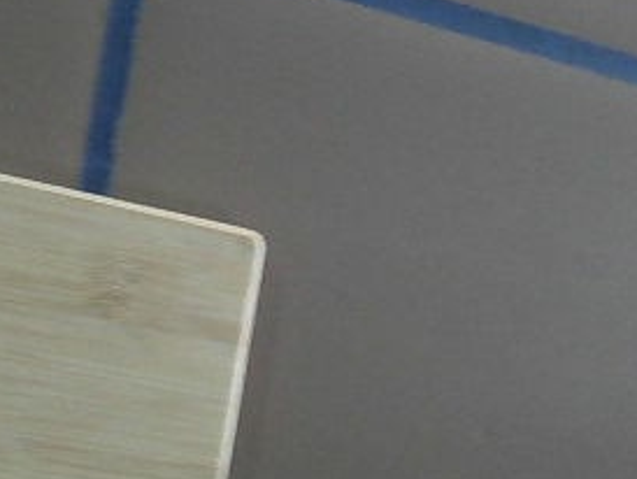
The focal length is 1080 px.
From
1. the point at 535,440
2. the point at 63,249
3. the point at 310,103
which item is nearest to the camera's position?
the point at 63,249

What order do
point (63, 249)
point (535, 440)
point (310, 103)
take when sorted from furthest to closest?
point (535, 440) > point (310, 103) > point (63, 249)

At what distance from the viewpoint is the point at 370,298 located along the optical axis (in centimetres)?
34.9

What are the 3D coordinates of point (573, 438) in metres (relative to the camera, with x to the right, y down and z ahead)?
(0.087, 0.068, 0.373)

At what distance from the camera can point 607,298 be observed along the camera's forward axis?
1.238 feet

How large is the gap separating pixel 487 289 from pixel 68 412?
0.143 meters

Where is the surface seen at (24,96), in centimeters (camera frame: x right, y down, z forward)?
(-8.6, -4.2, 31.5)

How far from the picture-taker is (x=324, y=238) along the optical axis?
344 mm

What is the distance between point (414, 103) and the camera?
1.161ft

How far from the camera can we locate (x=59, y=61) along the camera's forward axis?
318 millimetres

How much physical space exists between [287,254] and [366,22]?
7.9 cm

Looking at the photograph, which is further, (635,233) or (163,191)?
(635,233)

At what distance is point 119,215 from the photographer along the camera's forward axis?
315 millimetres

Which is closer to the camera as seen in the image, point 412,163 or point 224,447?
point 224,447

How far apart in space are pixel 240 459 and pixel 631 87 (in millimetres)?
185

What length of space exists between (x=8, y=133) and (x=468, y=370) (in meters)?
0.166

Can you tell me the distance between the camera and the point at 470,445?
1.183ft

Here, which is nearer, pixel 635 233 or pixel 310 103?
pixel 310 103

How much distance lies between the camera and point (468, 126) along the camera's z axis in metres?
0.360

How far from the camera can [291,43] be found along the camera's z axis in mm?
340

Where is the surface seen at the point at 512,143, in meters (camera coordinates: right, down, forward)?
(0.065, -0.032, 0.365)

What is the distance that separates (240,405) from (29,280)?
0.076m

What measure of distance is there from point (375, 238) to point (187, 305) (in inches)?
2.64
